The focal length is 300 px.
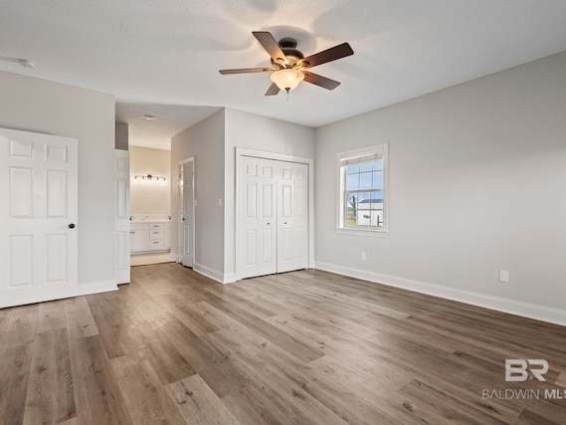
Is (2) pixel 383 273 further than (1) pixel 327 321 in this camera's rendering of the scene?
Yes

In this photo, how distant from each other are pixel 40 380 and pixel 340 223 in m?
4.47

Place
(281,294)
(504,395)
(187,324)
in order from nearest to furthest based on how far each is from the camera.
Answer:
(504,395) < (187,324) < (281,294)

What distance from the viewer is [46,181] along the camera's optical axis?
3.73 metres

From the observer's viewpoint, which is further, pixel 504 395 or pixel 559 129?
pixel 559 129

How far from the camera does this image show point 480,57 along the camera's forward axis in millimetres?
3119

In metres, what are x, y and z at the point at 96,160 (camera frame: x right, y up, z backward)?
(-2.57, 0.72, -4.16)

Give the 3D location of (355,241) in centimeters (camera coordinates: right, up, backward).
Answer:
(126, -50, -514)

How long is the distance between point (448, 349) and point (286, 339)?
4.52 ft

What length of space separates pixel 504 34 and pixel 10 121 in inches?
212

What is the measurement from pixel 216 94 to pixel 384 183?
2.87 metres

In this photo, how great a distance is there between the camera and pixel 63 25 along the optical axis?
8.69ft

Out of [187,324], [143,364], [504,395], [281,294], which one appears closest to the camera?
[504,395]

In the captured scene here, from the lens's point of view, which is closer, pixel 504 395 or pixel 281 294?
pixel 504 395

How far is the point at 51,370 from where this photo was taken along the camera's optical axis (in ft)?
7.21

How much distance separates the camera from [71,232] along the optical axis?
3892 mm

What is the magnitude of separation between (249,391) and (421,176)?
11.8 ft

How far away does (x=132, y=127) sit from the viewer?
19.6 feet

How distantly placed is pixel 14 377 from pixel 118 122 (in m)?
4.59

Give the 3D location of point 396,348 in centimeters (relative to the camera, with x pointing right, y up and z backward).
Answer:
(97, -116, -253)

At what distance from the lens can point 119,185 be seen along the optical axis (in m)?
4.70

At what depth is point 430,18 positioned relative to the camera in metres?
2.50

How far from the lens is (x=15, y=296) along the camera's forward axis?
11.7 feet
